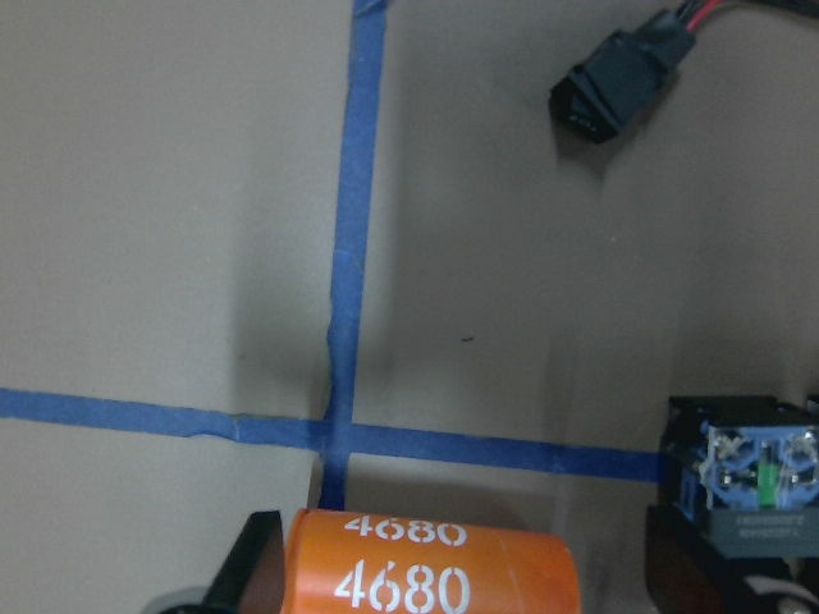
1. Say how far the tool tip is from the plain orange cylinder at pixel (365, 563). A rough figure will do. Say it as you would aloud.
three centimetres
